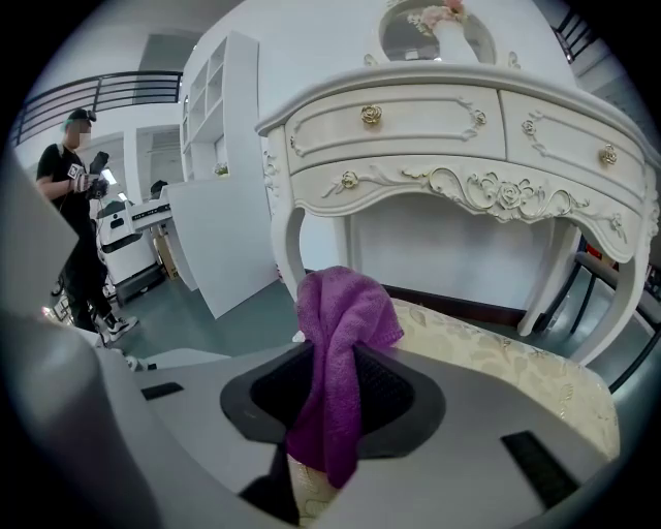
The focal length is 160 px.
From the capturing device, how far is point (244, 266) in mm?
912

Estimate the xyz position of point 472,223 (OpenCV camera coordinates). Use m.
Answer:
(0.545, -0.163, 0.478)

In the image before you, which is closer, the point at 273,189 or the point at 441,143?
the point at 441,143

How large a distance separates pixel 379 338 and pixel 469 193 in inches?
9.37

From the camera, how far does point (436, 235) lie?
1.885ft

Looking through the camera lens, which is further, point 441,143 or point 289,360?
point 441,143

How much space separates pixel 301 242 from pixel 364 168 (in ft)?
2.577

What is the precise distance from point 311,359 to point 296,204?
0.322 meters

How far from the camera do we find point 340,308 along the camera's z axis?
115 millimetres

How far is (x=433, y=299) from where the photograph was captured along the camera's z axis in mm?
672

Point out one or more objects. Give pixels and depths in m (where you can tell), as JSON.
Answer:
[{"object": "cloth", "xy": [346, 321], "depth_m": 0.107}, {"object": "white carved dressing table", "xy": [454, 156], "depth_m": 0.164}, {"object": "seat", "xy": [516, 363]}, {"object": "person", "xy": [77, 208]}]

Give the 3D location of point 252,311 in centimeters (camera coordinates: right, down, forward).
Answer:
(-48.0, 27.4, 84.4)

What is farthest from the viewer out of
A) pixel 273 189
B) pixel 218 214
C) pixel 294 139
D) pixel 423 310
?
pixel 218 214

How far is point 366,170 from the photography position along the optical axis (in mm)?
225

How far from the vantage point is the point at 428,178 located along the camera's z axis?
194mm

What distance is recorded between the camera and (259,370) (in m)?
0.061

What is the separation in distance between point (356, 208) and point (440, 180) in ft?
0.463

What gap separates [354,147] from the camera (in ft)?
0.709
